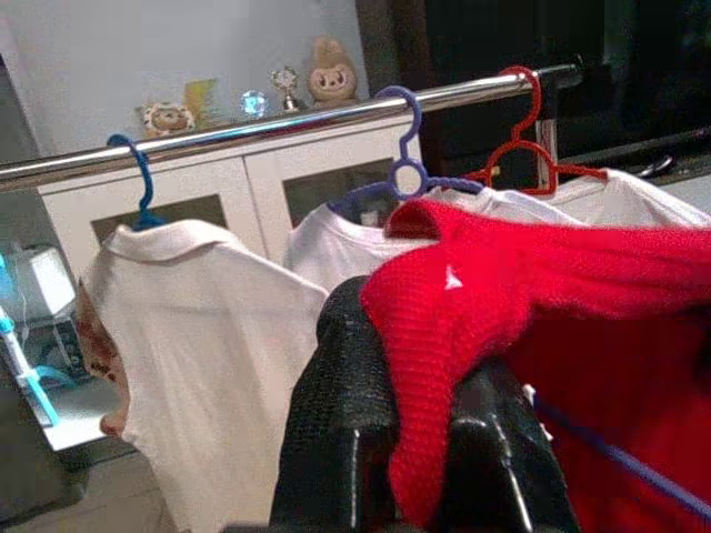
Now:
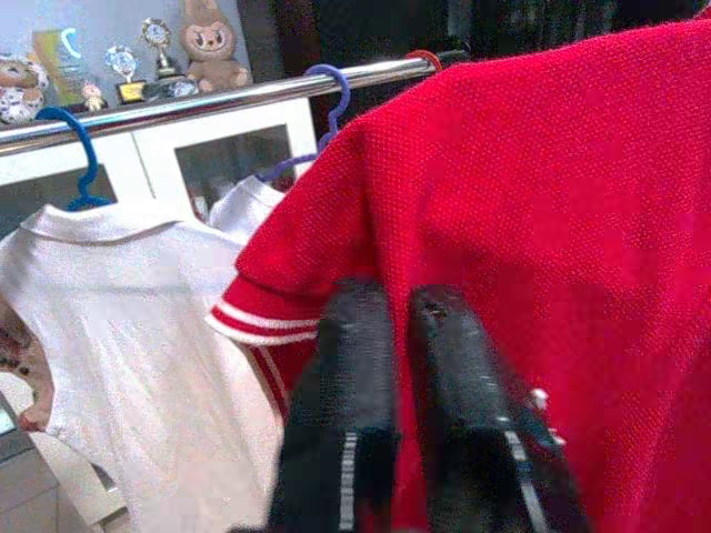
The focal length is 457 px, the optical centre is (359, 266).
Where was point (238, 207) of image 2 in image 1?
[309, 236]
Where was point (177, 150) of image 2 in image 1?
[284, 182]
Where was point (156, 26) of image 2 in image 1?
[285, 71]
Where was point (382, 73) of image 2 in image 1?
[464, 94]
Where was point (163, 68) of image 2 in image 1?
[289, 108]
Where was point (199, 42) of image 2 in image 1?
[322, 83]
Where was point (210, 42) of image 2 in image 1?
[332, 83]
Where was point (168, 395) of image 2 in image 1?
[219, 419]
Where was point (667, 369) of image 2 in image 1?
out of view
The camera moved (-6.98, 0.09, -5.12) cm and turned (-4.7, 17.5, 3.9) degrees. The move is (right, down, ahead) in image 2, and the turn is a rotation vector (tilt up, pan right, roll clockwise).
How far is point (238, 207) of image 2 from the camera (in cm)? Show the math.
In image 1: (309, 236)
Lens distortion: small
With the camera's turn undone = (309, 236) rotated by (4.7, -17.5, -3.9) degrees = (153, 202)
Parallax in x = 153 - 238 = -85 px
Pixels from centre = 153 - 359 = -206 px
Depth = (focal length * move right - pixels from centre * move ahead) / parallax = (457 * (-6.98) - (-206) * (-5.12)) / (-85) = (-3189.86 - 1054.72) / (-85) = -4244.58 / (-85) = 49.9 cm
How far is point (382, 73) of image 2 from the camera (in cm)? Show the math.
In image 1: (464, 94)
Lens distortion: small
With the camera's turn undone = (464, 94) rotated by (4.7, -17.5, -3.9) degrees = (310, 51)
Parallax in x = 310 - 382 = -72 px
Pixels from centre = 310 - 359 = -49 px
Depth = (focal length * move right - pixels from centre * move ahead) / parallax = (457 * (-6.98) - (-49) * (-5.12)) / (-72) = (-3189.86 - 250.88) / (-72) = -3440.74 / (-72) = 47.8 cm
